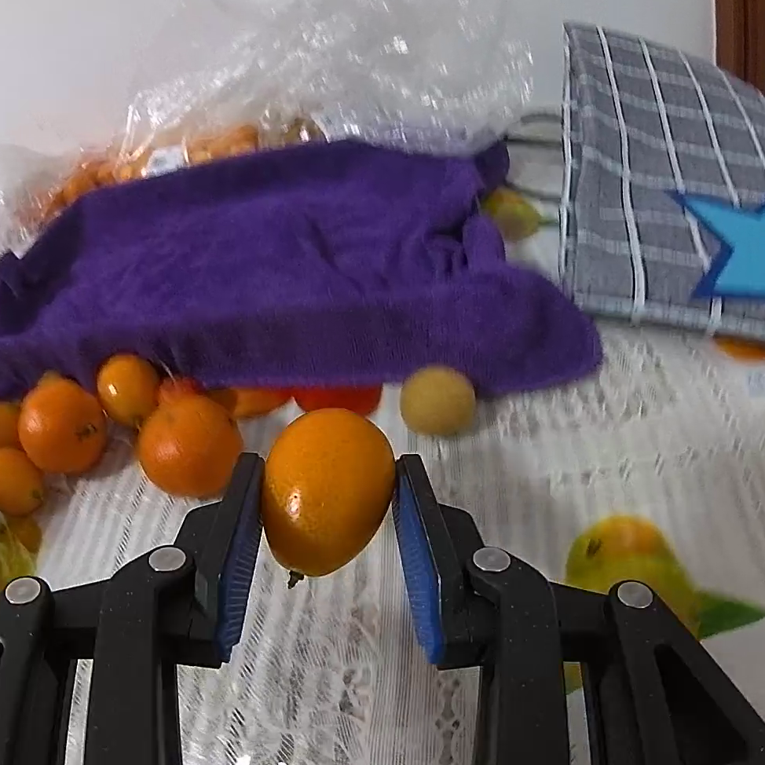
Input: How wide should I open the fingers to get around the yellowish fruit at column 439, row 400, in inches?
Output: 1.1 inches.
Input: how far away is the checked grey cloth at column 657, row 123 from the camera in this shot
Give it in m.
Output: 0.259 metres.
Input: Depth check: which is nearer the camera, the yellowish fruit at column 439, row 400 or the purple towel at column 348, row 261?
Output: The yellowish fruit.
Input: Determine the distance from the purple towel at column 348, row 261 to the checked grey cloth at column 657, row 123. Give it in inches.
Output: 9.8 inches.
